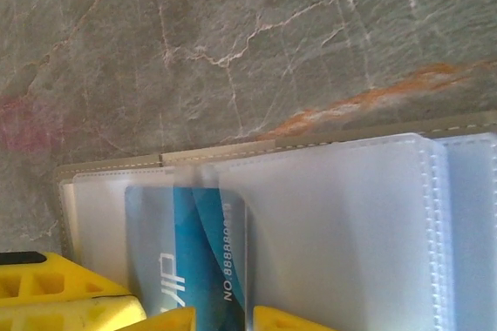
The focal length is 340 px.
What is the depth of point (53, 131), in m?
0.167
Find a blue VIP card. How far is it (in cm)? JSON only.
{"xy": [185, 232], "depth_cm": 10.7}
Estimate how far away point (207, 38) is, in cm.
11.0
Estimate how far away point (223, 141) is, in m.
0.107
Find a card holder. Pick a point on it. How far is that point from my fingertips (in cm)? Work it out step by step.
Where the fingertips would meet: pixel (226, 323), depth ≈ 9.3 cm
Card holder: pixel (350, 243), depth ≈ 8.2 cm
Ahead = object depth − fingertip depth = 8.2 − 9.3 = -1.1 cm
Right of the fingertips ≈ 3.0 cm
Down from the fingertips ≈ -2.3 cm
Straight-line distance = √(ahead² + right² + down²) = √((-1.1)² + 3.0² + (-2.3)²) = 3.9 cm
